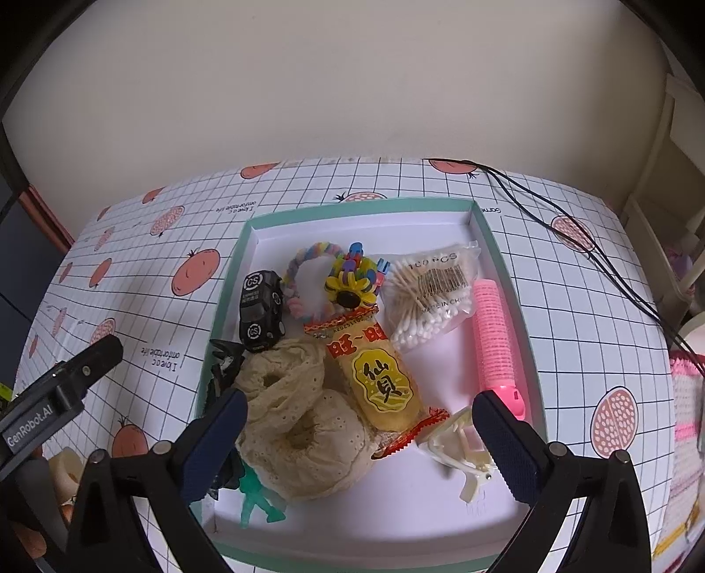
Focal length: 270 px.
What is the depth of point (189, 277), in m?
0.265
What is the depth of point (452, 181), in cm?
29.3
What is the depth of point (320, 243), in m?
0.218
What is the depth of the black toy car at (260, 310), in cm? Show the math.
Real size ≈ 3.3 cm
Edges: (239, 312), (282, 309)
Apparent size = √((282 − 239)² + (312 − 309)²) = 43 px
Depth = focal length × real size ÷ apparent size = 270 × 3.3 ÷ 43 = 20.7 cm
